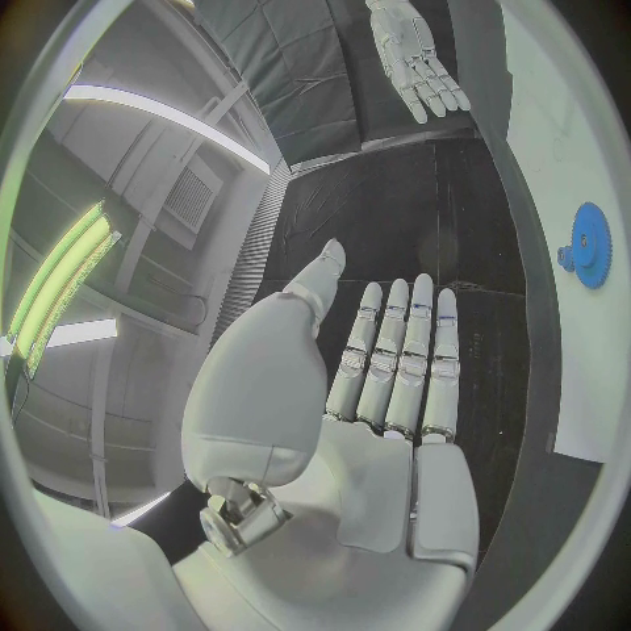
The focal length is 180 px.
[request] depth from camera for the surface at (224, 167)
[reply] The depth of the surface at (224, 167) is 162 cm.
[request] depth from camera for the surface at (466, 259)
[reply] The depth of the surface at (466, 259) is 65 cm.
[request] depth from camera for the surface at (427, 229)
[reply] The depth of the surface at (427, 229) is 74 cm.
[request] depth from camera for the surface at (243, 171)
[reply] The depth of the surface at (243, 171) is 169 cm.
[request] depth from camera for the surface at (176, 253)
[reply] The depth of the surface at (176, 253) is 141 cm.
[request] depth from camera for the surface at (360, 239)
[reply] The depth of the surface at (360, 239) is 89 cm.
